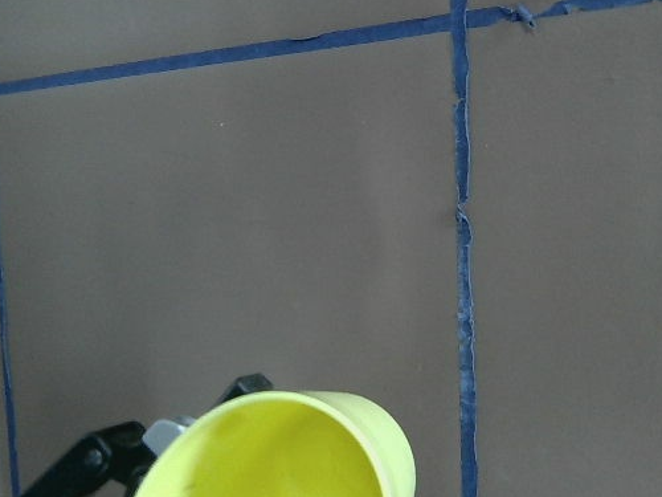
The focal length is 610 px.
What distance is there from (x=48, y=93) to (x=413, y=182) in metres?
0.31

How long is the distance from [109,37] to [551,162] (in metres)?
0.33

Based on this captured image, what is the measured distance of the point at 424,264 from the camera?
37.1cm

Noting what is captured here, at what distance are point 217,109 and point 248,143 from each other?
1.35 inches

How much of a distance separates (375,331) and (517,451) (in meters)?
0.11

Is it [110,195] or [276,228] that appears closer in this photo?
[276,228]

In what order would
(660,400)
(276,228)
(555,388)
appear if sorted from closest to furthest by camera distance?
(660,400) → (555,388) → (276,228)

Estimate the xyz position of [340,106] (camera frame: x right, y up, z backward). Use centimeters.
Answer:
(0.6, 8.9, -38.2)

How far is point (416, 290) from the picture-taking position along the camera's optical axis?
1.230ft

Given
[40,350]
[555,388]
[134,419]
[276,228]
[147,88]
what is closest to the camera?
[555,388]

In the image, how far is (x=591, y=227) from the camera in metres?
0.33

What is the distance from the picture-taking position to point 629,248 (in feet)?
1.06

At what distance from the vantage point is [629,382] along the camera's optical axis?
0.33 metres

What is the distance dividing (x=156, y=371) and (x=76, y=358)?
0.270 feet

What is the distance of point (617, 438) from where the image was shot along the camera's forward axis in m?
0.34

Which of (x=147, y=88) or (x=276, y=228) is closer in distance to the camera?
(x=276, y=228)

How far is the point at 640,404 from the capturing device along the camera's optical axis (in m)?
0.33

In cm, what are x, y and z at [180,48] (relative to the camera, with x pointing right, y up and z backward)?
(-10.6, 14.1, -42.8)

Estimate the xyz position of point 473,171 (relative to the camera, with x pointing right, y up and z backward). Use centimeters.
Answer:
(8.2, 4.5, -35.2)

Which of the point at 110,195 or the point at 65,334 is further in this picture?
the point at 65,334

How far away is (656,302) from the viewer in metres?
0.32

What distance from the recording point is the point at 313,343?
409 mm

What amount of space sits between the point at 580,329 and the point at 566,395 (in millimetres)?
39
